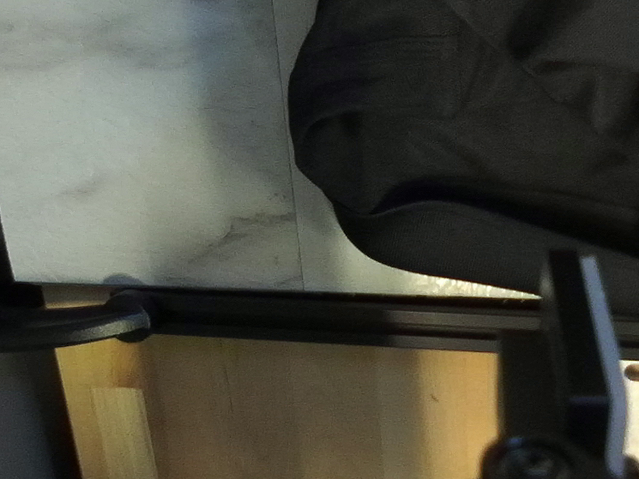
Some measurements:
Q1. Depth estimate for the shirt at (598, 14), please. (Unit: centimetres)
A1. 32.9 cm

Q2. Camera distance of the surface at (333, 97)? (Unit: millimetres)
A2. 341 mm

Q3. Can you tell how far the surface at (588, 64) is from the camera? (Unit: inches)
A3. 13.6 in

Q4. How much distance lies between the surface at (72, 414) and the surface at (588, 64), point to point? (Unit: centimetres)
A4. 35.0 cm

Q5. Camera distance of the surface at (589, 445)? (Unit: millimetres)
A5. 103 mm

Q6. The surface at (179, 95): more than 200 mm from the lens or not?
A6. Yes

